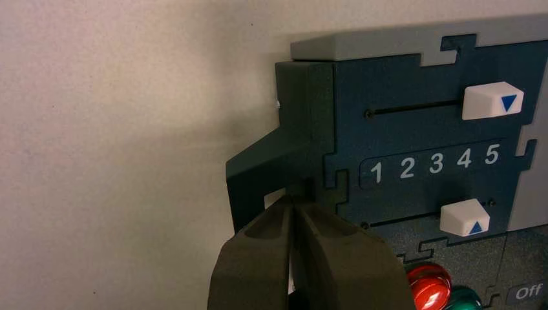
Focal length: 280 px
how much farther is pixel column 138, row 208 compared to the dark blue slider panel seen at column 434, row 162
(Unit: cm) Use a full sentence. Relative to the dark blue slider panel seen at column 434, row 162, pixel column 138, row 208 is further back by 7.5 cm.
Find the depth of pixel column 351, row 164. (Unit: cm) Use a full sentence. The z-distance from the camera to pixel column 351, row 164 is 12.5 cm.
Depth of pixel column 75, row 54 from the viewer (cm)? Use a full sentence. The distance from the camera to pixel column 75, row 54 is 17.0 cm.
